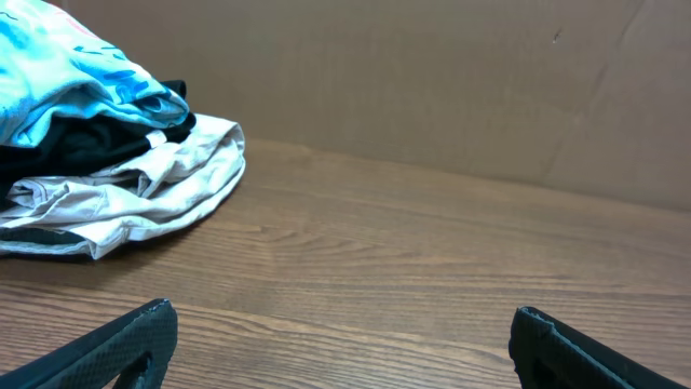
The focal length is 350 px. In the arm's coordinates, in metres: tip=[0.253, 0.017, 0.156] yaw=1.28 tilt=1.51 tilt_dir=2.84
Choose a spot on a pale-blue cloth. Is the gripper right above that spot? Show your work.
Pale-blue cloth: pixel (70, 77)
Spot straight below the gripper: below the image
Gap right in the image ≈ -0.211 m
Gap up in the image ≈ 0.209 m
Image right, in the arm's axes = (cos(yaw), sin(yaw)) = (cos(1.28), sin(1.28)) = (0.287, 0.958)
Image up, in the arm's axes = (-sin(yaw), cos(yaw)) = (-0.958, 0.287)
Move = gap right × image right + gap up × image up = -0.211 × (0.287, 0.958) + 0.209 × (-0.958, 0.287) = (-0.261, -0.142) m
Target = tip + move = (0.253, 0.017) + (-0.261, -0.142) = (-0.008, -0.125) m
Length of the move = √((-0.261)² + (-0.142)²) = 0.297 m
Lined up (within 0.02 m)? 0.297 ≥ 0.02, so no
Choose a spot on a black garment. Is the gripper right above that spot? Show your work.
Black garment: pixel (84, 145)
Spot straight below the gripper: below the image
Gap right in the image ≈ -0.202 m
Gap up in the image ≈ 0.196 m
Image right, in the arm's axes = (cos(yaw), sin(yaw)) = (cos(1.28), sin(1.28)) = (0.287, 0.958)
Image up, in the arm's axes = (-sin(yaw), cos(yaw)) = (-0.958, 0.287)
Move = gap right × image right + gap up × image up = -0.202 × (0.287, 0.958) + 0.196 × (-0.958, 0.287) = (-0.246, -0.137) m
Target = tip + move = (0.253, 0.017) + (-0.246, -0.137) = (0.007, -0.120) m
Length of the move = √((-0.246)² + (-0.137)²) = 0.282 m
Lined up (within 0.02 m)? 0.282 ≥ 0.02, so no
